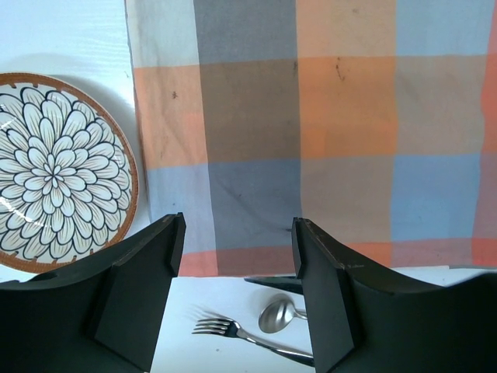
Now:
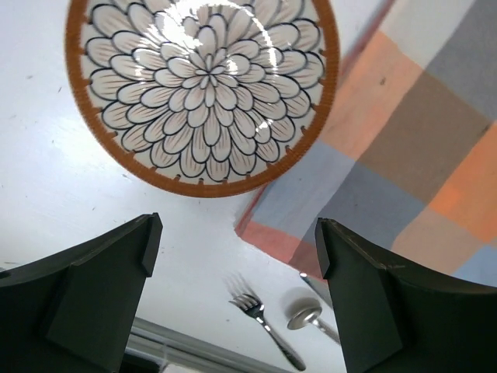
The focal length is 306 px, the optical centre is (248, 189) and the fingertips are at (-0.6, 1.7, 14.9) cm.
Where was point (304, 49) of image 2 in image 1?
[92, 119]
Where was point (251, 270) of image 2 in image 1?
[201, 296]
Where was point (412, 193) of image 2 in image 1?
[279, 156]
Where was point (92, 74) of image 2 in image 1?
out of view
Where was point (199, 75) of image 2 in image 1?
[49, 180]
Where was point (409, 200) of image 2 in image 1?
[282, 163]
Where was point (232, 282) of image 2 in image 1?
[194, 314]
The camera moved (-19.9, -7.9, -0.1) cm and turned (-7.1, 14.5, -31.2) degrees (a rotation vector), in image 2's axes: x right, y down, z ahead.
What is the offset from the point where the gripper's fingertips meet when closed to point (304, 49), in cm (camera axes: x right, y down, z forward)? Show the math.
Match in image 1: (92, 119)
Lens distortion: small
Without the rotation = (92, 119) rotated by (7.1, -14.5, 31.2) degrees = (58, -48)
Disparity in x = 58 − 304 = -246 px
Pixels from centre = 58 − 248 = -190 px
Depth = (focal length × move right − pixels from centre × move ahead) ÷ disparity = (306 × (-19.9) − (-190) × (-0.1)) ÷ (-246) = (-6089.4 − 19) ÷ (-246) = -6108.4 ÷ (-246) = 24.8 cm
Right of the camera = (x − centre x) × depth ÷ focal length = (304 − 248) × 24.8 ÷ 306 = 4.5 cm
Down from the camera = (y − centre y) × depth ÷ focal length = (49 − 189) × 24.8 ÷ 306 = -11.3 cm
Offset = (right, down, depth) − fingertips = (4.5, -11.3, 24.8) − (-0.6, 1.7, 14.9) = (5.1, -13.0, 9.9) cm
Would the fingertips close on that exact spot? no
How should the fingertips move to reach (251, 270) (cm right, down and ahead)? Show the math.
Match in image 1: (201, 296)
Lens distortion: small
Without the rotation = (201, 296) rotated by (7.1, -14.5, 31.2) degrees = (80, 201)
Disparity in x = 80 − 251 = -171 px
Pixels from centre = 80 − 248 = -168 px
Depth = (focal length × move right − pixels from centre × move ahead) ÷ disparity = (306 × (-19.9) − (-168) × (-0.1)) ÷ (-171) = (-6089.4 − 16.8) ÷ (-171) = -6106.2 ÷ (-171) = 35.7 cm
Right of the camera = (x − centre x) × depth ÷ focal length = (251 − 248) × 35.7 ÷ 306 = 0.4 cm
Down from the camera = (y − centre y) × depth ÷ focal length = (270 − 189) × 35.7 ÷ 306 = 9.5 cm
Offset = (right, down, depth) − fingertips = (0.4, 9.5, 35.7) − (-0.6, 1.7, 14.9) = (1.0, 7.8, 20.8) cm
Would the fingertips close on that exact spot? no
